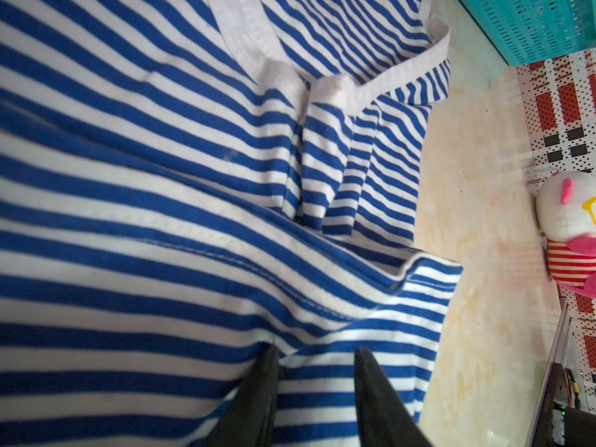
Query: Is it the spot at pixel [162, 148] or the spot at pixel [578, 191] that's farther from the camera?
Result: The spot at pixel [578, 191]
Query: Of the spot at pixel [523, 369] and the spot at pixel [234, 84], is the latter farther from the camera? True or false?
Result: False
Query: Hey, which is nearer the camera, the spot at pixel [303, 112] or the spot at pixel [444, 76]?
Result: The spot at pixel [303, 112]
